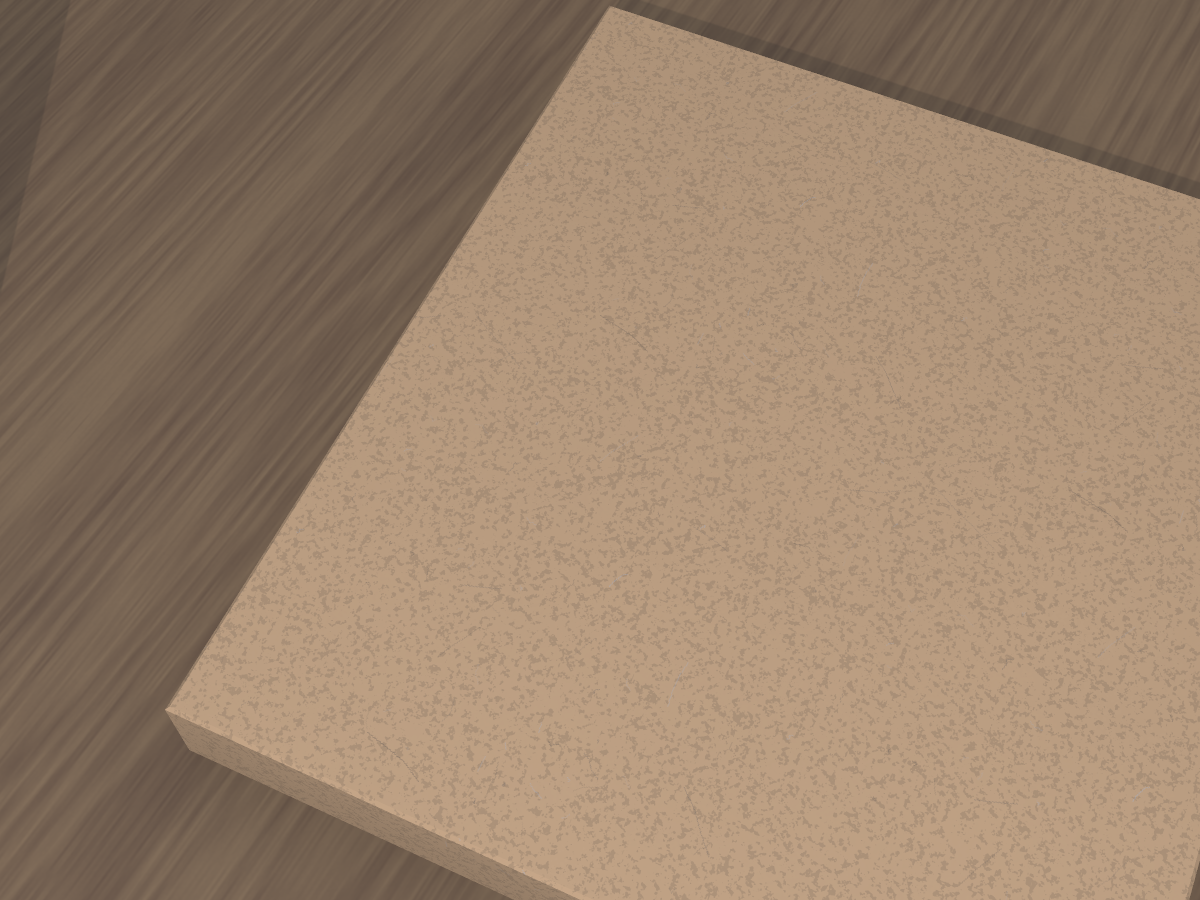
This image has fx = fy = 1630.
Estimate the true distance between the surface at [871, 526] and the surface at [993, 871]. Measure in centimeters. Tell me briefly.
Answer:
~7.3 cm
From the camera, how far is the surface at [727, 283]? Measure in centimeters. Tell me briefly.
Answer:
Approximately 36.4 cm.
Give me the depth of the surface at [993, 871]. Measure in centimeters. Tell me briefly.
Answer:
It's about 29.6 cm away.
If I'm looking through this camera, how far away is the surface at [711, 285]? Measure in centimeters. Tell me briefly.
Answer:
It's roughly 36.4 cm from the lens.
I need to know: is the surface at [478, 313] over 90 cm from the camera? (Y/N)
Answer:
N
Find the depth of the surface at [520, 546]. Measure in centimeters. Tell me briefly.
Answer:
It's roughly 33.0 cm from the lens.
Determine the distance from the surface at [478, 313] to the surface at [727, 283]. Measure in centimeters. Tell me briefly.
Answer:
Around 5.6 cm, point to point.
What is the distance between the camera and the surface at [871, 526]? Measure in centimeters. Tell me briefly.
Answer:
Roughly 33.2 cm from the viewpoint.
